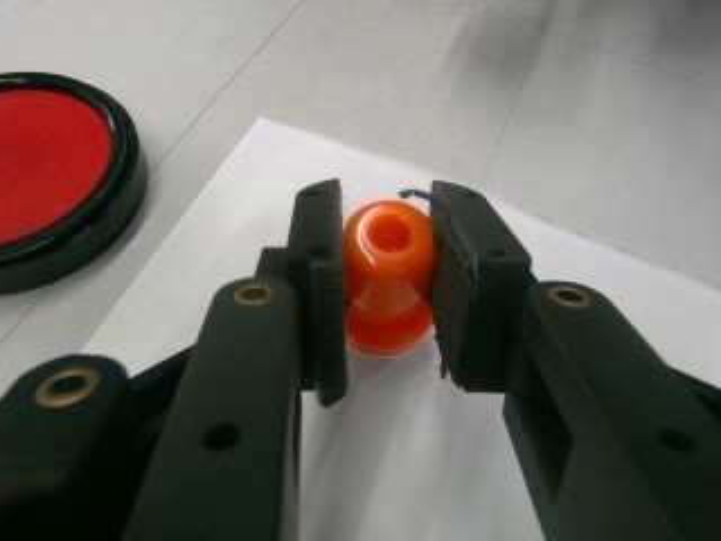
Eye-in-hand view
Between the spot at (517,506) and the spot at (604,217), the one that comes first in depth is the spot at (517,506).
In camera coordinates, the spot at (692,267) has a depth of 14.4 cm.
As for the spot at (366,483) and the spot at (564,228), the farther away is the spot at (564,228).
The distance from the spot at (107,318) to the spot at (692,267) is 16.3 cm.
Comparing the spot at (539,456) and the spot at (107,318), the more distant object is the spot at (107,318).
A straight line from the spot at (517,506) to the spot at (604,217) would be 9.0 cm long.
